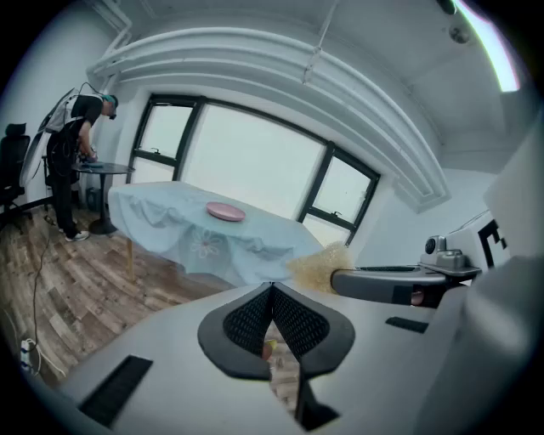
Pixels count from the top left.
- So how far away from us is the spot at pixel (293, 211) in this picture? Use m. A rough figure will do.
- around 1.66 m
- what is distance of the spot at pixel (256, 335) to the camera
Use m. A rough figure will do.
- around 0.08 m
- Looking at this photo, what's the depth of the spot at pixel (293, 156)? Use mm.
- around 1484 mm
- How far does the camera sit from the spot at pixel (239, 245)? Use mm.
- around 558 mm
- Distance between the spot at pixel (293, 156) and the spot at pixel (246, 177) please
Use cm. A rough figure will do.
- around 64 cm
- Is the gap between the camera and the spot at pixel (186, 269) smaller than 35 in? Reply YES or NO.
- YES
